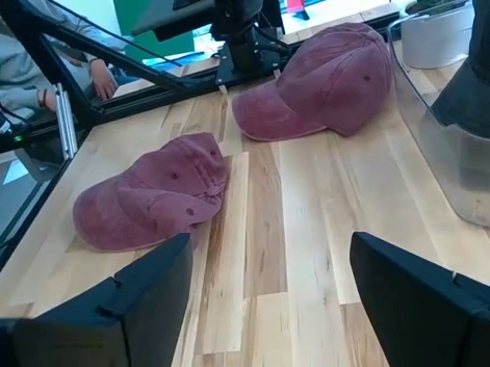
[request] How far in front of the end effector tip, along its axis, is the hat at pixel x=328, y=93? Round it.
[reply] Roughly 36 cm.
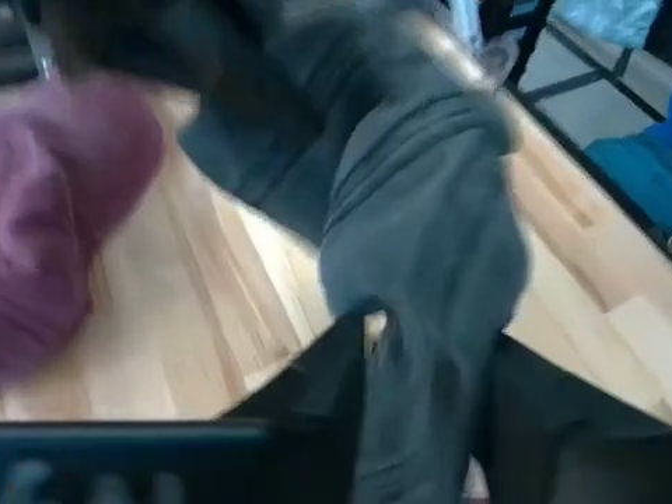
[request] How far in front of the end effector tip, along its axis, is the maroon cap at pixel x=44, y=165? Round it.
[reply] Roughly 20 cm.
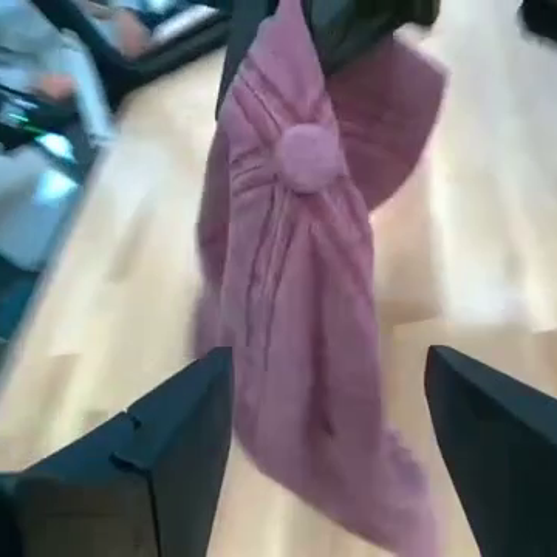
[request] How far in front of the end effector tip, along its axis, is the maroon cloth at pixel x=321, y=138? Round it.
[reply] Roughly 5 cm.
